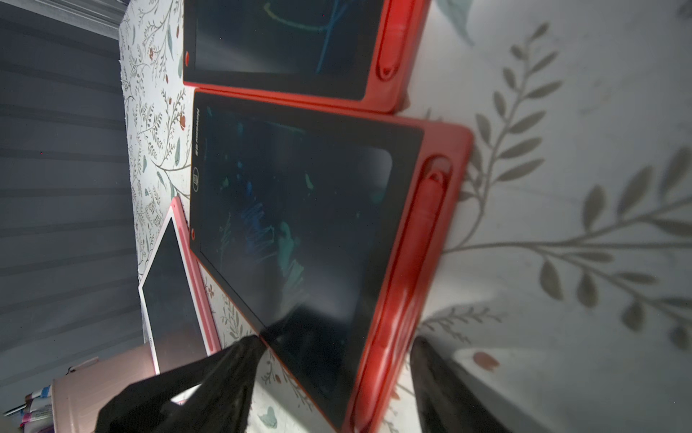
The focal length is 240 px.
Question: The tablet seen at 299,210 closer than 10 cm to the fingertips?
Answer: yes

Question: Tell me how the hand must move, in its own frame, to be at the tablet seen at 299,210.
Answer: left: 1.8 cm, up: 3.6 cm and forward: 4.3 cm

